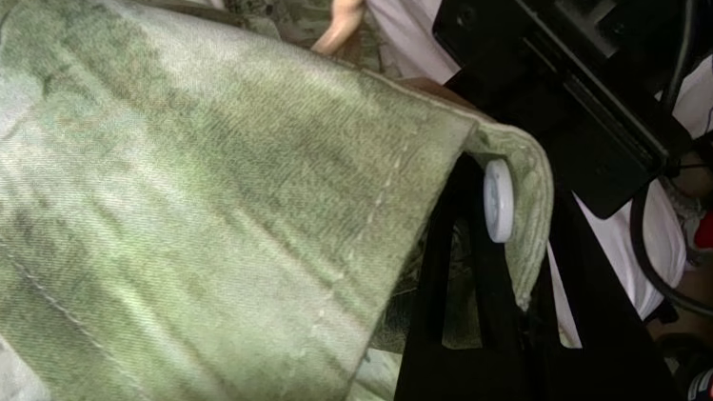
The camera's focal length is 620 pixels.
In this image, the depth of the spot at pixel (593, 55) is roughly 19.7 cm.
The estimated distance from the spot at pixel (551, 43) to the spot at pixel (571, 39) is 0.7 cm.
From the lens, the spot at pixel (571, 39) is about 20.0 cm away.
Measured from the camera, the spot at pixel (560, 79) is 20.6 cm away.
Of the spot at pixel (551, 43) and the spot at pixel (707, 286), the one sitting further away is the spot at pixel (707, 286).
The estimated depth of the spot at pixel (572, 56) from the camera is 19.8 cm.
